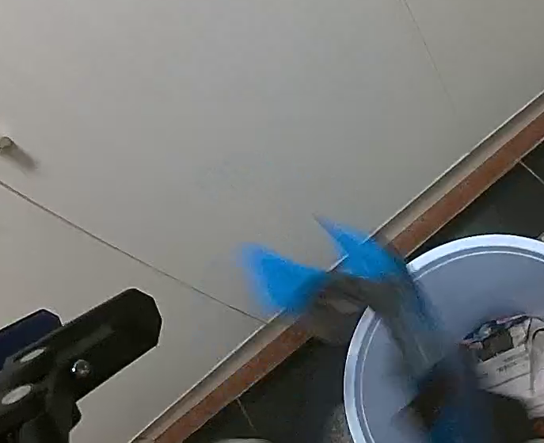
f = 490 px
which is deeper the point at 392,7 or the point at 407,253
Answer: point at 407,253
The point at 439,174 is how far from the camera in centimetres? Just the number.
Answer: 64.9
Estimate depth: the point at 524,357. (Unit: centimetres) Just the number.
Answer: 50.5
